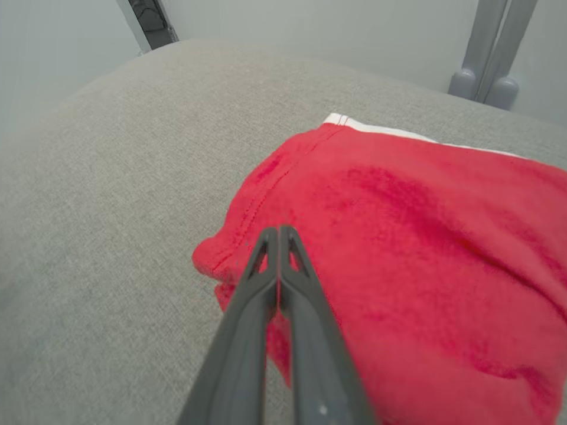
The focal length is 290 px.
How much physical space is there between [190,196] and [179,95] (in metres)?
0.178

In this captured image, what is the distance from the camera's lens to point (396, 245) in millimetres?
125

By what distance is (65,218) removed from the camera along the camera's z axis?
24.1 centimetres

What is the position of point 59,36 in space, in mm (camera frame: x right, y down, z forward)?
(-576, -455, 697)

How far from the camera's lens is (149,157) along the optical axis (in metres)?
0.269

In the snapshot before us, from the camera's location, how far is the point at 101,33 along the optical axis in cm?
76.4

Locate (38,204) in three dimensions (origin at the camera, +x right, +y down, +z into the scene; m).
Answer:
(-0.236, -0.008, 0.264)

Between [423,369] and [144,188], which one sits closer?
[423,369]

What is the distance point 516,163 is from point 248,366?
163 mm

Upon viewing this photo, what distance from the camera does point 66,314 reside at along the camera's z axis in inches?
7.24

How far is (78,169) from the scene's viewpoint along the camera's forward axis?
0.929ft

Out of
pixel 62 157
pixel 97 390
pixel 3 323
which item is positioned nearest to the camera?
pixel 97 390

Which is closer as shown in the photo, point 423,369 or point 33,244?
point 423,369

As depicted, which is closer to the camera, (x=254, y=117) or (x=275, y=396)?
(x=275, y=396)

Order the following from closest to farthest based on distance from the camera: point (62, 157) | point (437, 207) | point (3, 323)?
point (437, 207) < point (3, 323) < point (62, 157)

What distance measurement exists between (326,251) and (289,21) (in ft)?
2.472

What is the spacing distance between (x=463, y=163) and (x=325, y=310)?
0.410ft

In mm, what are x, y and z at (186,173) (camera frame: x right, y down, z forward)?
(-82, -33, 244)

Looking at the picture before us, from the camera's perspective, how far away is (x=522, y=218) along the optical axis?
0.124 metres

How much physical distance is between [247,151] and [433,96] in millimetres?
186

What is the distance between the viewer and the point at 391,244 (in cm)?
12.6

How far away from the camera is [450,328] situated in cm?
10.5

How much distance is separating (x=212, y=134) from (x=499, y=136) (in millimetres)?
238
